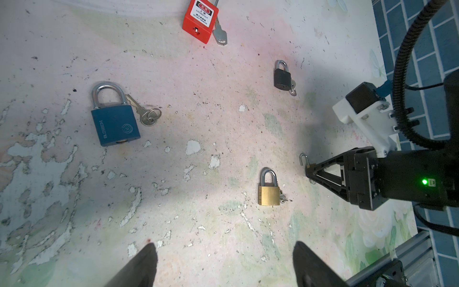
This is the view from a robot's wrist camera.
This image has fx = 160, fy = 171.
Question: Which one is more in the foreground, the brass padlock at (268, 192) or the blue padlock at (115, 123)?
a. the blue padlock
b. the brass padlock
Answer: a

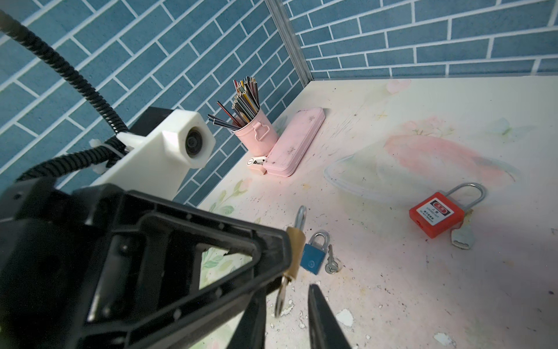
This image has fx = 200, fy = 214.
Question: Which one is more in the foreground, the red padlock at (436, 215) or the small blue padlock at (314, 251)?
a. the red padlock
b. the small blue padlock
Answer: a

